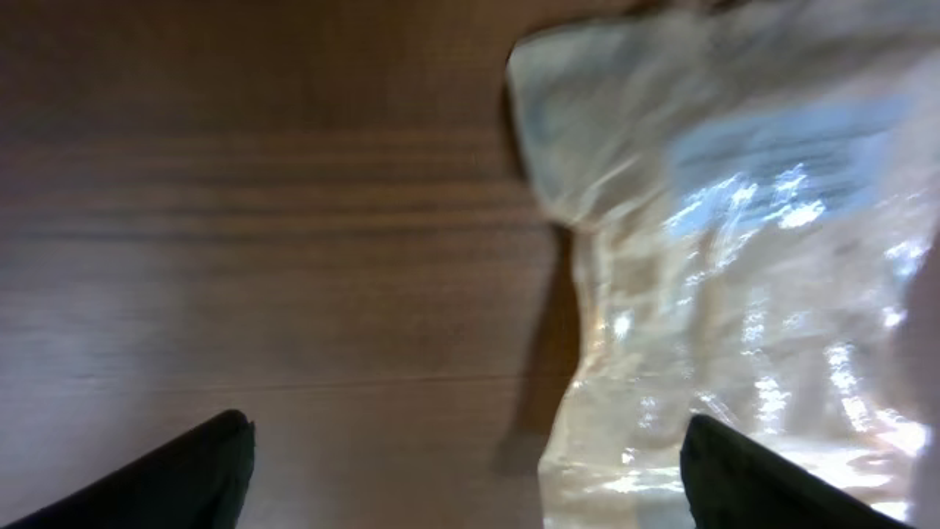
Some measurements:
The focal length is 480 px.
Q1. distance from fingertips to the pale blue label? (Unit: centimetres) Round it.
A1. 15

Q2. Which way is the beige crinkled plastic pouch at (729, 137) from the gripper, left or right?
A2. right

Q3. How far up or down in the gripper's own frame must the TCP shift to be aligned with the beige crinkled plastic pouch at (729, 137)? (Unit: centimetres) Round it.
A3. 4 up

